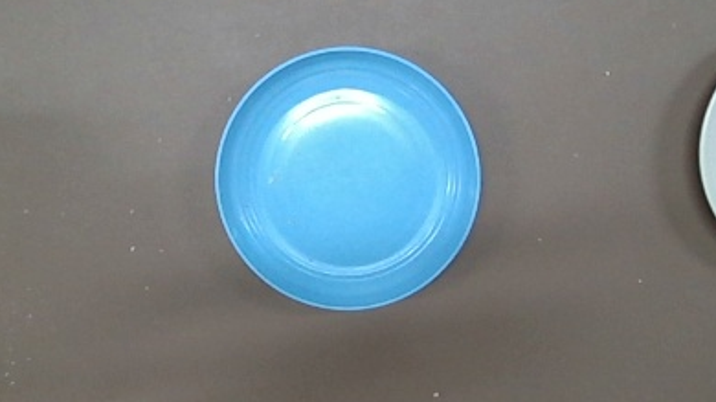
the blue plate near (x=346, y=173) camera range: 55.0 centimetres
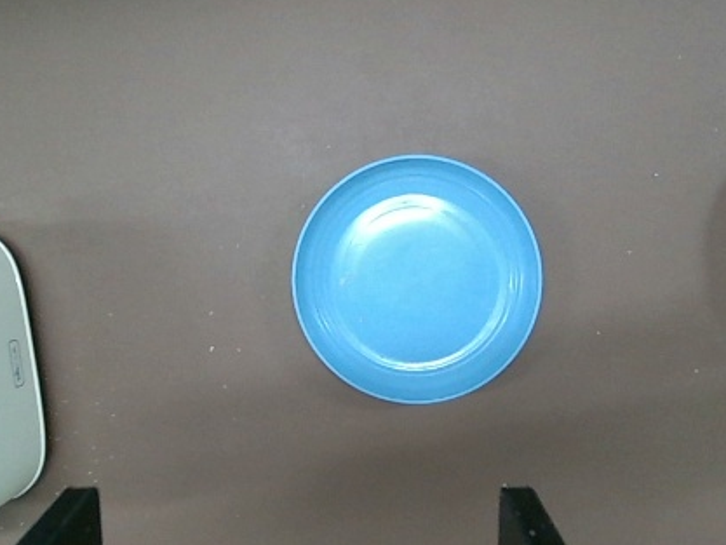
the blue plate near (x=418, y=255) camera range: 55.3 centimetres
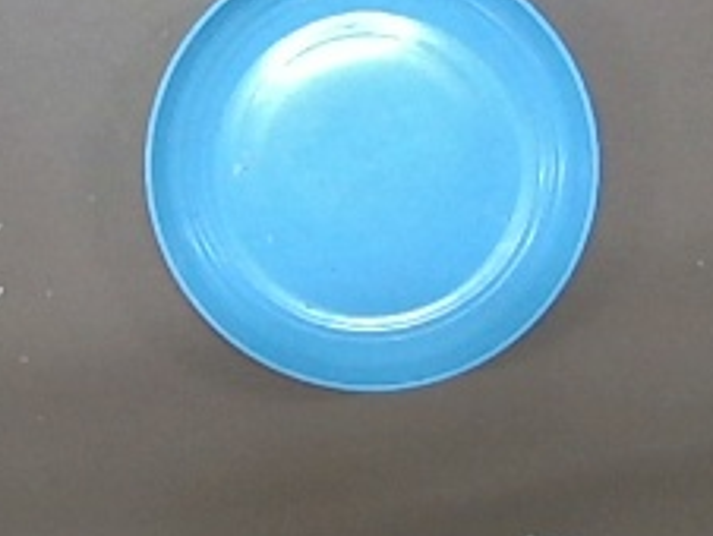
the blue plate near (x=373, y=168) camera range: 55.3 centimetres
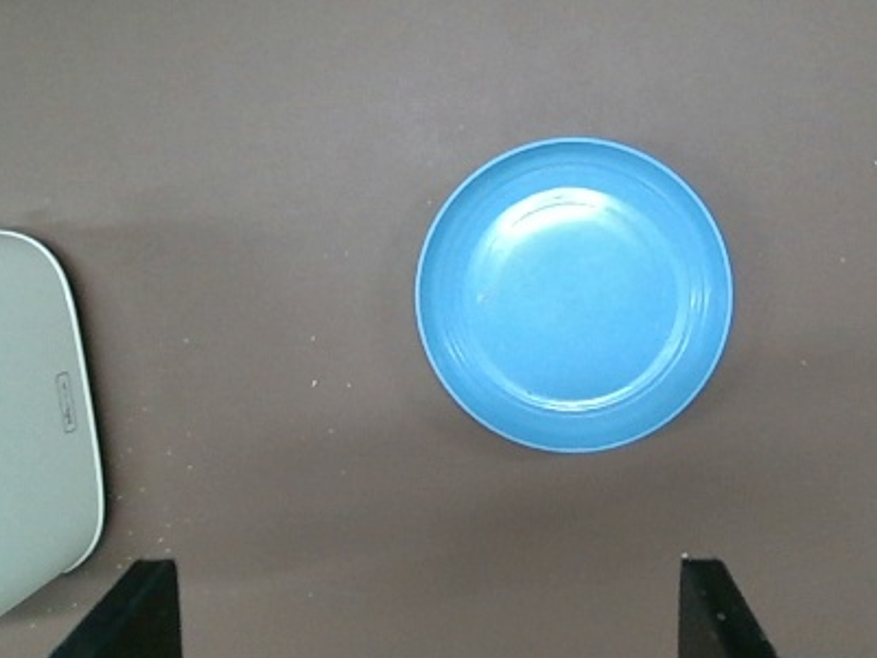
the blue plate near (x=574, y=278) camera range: 54.9 centimetres
